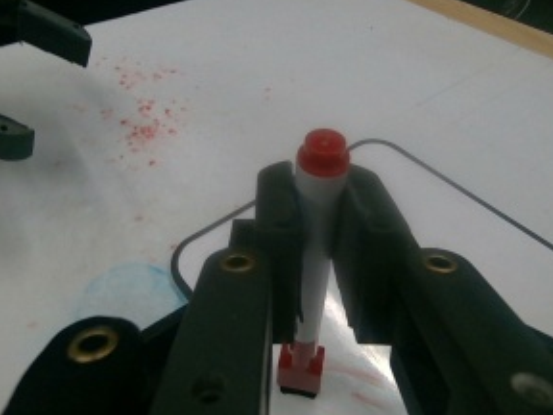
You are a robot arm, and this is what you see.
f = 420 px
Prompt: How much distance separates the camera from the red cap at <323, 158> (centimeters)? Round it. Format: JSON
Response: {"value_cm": 9}

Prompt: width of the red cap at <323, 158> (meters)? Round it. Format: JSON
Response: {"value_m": 0.01}

